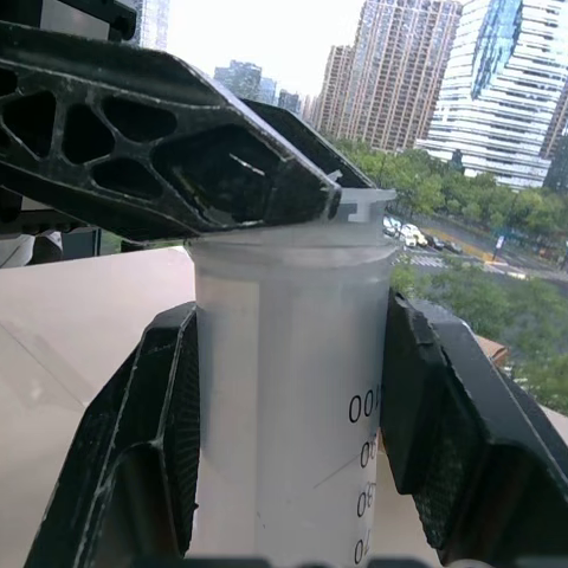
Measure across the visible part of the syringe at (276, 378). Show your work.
True size ≈ 3.4 cm
Opposite edges: (200, 378), (379, 378)
Size in the image = 379 - 200 = 179 px
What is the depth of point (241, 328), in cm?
8.2
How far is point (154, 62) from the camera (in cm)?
6.6
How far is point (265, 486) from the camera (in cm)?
8.7
